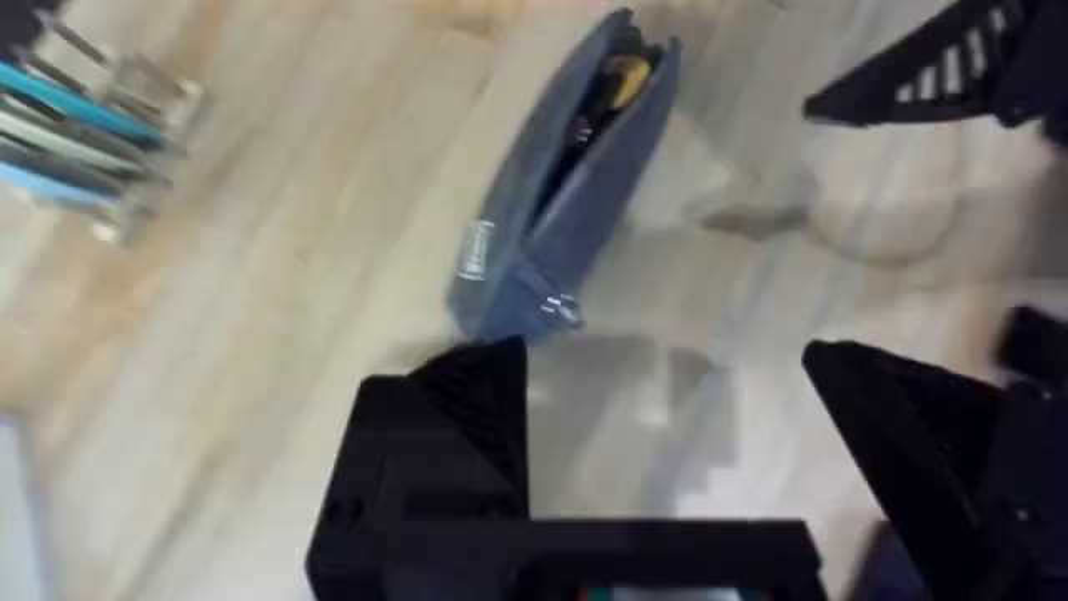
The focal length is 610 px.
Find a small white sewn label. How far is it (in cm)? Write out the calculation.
Pixel: (473, 266)
Endpoints: (471, 278), (482, 221)
Span in the image = √((482 - 471)² + (278 - 221)²) = 58 px
Actual span ≈ 3.6 cm
Distance = focal length × actual span / span in the image = 610 × 3.6 / 58 = 37.9 cm
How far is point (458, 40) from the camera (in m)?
0.45
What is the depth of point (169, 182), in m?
0.44
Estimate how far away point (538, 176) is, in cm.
33.6
